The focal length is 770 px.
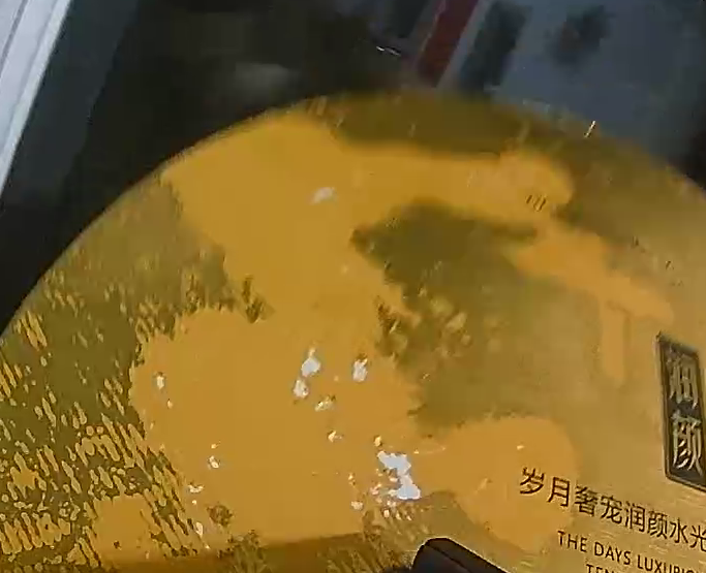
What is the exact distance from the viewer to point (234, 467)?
0.144m

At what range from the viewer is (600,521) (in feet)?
0.557

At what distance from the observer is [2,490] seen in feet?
0.405

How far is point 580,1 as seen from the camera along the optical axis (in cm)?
50.9

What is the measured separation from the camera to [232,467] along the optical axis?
0.144m

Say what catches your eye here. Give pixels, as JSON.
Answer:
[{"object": "round gold box", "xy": [377, 365]}]

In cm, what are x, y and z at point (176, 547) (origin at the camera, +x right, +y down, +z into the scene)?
(-3.1, 4.7, 12.9)

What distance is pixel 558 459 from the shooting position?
0.176 metres

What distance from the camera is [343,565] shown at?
139mm

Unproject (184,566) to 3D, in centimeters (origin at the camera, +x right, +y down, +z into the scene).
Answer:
(-2.9, 5.0, 12.7)

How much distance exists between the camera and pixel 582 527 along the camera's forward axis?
0.167 meters
